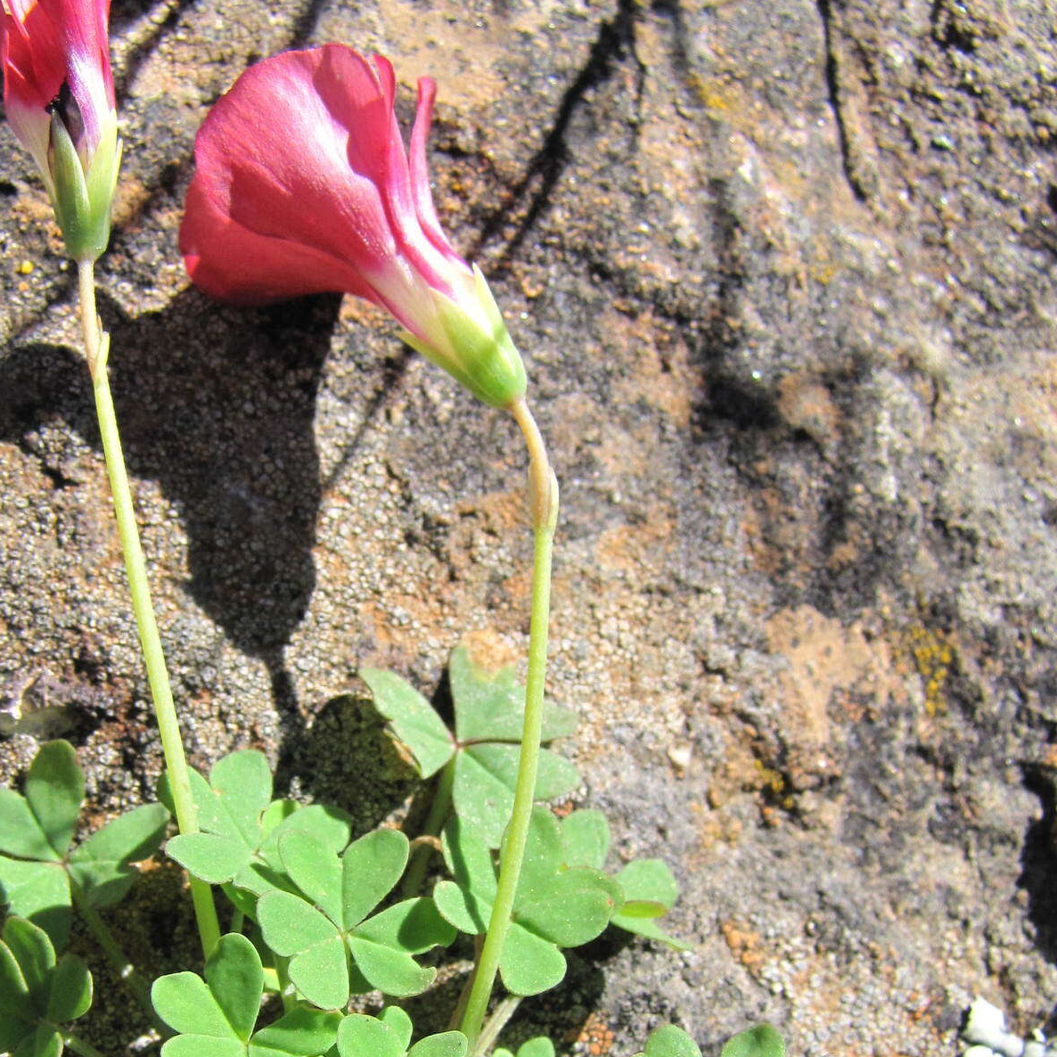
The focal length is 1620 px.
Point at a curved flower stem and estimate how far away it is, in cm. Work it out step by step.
Location: (139, 588)
Opposite edges: (79, 266), (210, 950)
Span in pixels = sqrt((210 - 79)**2 + (950 - 266)**2) = 696 px
Real span ~ 4.0 cm
Distance = focal length * real span / span in pixels = 1620 * 4.0 / 696 = 9.3 cm
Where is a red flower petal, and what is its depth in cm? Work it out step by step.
Location: (252, 258)
Opposite edges: (179, 233), (375, 300)
Span in pixels = sqrt((375 - 179)**2 + (300 - 233)**2) = 207 px
Real span ~ 1.3 cm
Distance = focal length * real span / span in pixels = 1620 * 1.3 / 207 = 10.2 cm
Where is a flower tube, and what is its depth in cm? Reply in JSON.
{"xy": [32, 10], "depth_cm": 9.3}
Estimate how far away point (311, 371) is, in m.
0.110
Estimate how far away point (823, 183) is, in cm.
12.3
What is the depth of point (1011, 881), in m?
0.117
